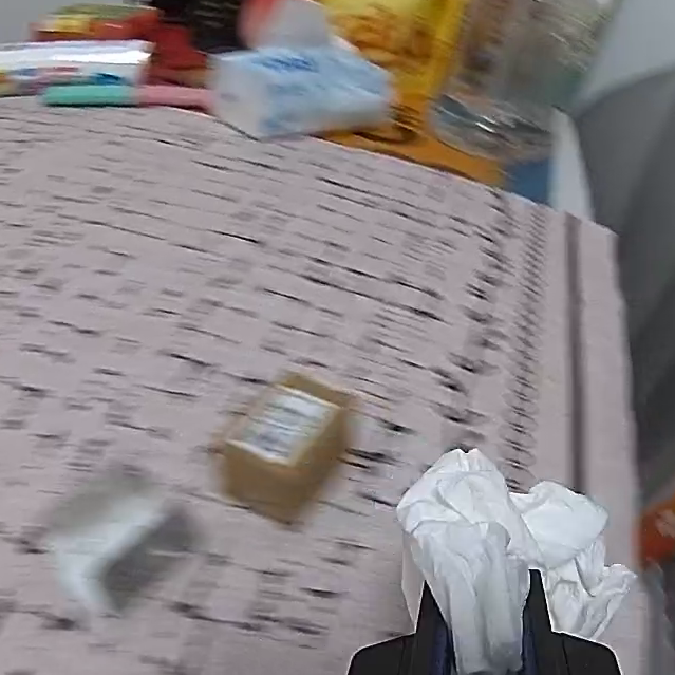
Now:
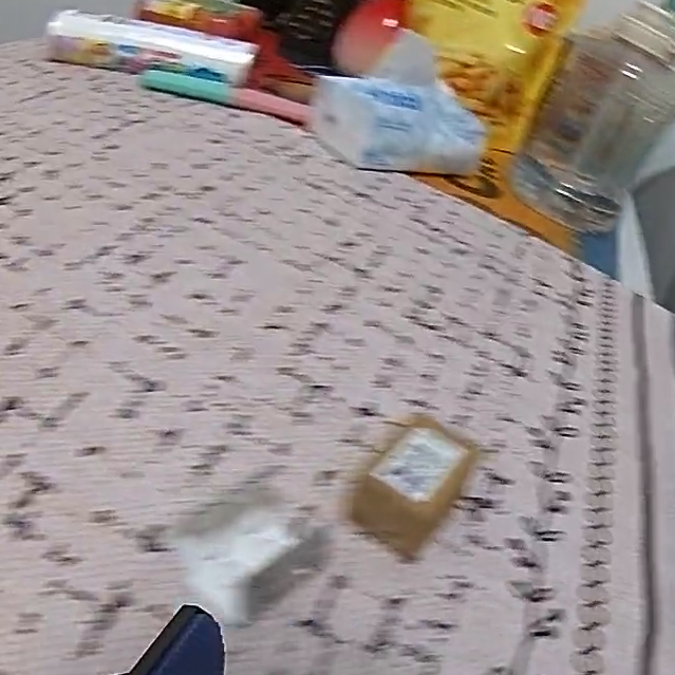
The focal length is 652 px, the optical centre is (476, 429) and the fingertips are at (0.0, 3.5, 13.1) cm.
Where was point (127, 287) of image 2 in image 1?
[20, 303]
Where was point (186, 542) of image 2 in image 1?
[57, 540]
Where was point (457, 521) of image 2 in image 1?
[349, 478]
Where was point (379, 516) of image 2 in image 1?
[248, 485]
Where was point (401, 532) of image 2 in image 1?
[274, 499]
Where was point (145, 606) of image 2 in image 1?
[27, 608]
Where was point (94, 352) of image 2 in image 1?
out of view
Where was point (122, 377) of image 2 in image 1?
[12, 390]
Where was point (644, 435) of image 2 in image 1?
[575, 360]
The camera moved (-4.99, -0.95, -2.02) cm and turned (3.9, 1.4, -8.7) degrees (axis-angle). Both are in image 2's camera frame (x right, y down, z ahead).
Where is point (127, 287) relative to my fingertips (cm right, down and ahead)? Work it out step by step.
Match in image 1: (20, 303)
Lens distortion: too large to triangulate
Depth by eye ~ 27.0 cm
Right of the camera ~ -16.4 cm
Down from the camera ~ -6.7 cm
Offset = (right, down, depth) - fingertips = (-16.4, -6.7, 27.0) - (0.0, 3.5, 13.1) = (-16.4, -10.2, 13.9) cm
Between the fingers? no
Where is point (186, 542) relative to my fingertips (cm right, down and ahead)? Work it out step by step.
Match in image 1: (57, 540)
Lens distortion: too large to triangulate
Depth by eye ~ 19.6 cm
Right of the camera ~ -9.5 cm
Down from the camera ~ 3.7 cm
Offset = (right, down, depth) - fingertips = (-9.5, 3.7, 19.6) - (0.0, 3.5, 13.1) = (-9.5, 0.2, 6.5) cm
Between the fingers? no
